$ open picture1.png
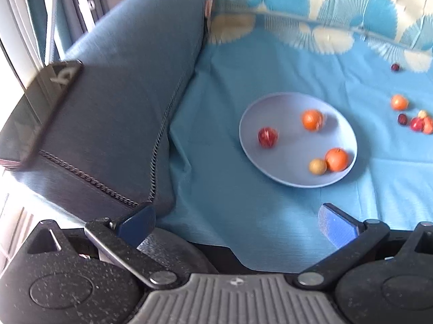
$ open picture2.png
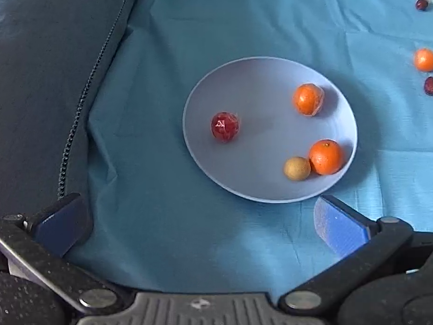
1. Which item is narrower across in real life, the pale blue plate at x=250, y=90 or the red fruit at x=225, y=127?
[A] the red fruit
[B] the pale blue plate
A
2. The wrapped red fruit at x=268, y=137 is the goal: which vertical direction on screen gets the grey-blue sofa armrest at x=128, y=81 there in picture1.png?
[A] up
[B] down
B
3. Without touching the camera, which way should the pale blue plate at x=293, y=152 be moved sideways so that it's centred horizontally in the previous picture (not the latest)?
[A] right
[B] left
B
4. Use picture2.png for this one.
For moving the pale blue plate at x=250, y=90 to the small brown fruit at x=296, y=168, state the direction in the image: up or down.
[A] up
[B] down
B
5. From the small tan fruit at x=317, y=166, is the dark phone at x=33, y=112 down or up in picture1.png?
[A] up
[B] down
A
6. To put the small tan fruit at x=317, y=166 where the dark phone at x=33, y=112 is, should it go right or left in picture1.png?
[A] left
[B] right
A
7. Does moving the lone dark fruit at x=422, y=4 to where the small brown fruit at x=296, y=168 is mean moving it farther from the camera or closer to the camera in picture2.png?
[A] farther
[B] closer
B
